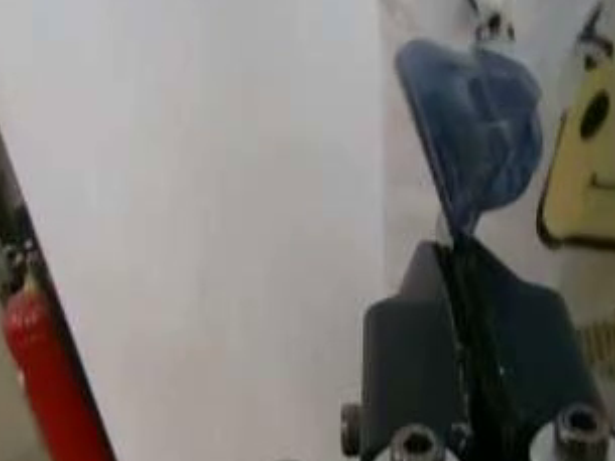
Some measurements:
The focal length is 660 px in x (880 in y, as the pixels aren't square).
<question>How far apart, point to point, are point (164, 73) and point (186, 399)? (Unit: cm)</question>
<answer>Looks like 29.6 cm.</answer>
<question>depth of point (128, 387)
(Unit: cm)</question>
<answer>That's 87.0 cm.</answer>
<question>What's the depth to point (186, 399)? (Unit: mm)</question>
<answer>The depth is 768 mm.</answer>
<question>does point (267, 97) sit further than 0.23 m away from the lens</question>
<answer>Yes.</answer>
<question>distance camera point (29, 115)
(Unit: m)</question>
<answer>About 0.842 m from the camera.</answer>
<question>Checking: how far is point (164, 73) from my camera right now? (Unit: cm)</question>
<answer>It's about 61.8 cm away.</answer>
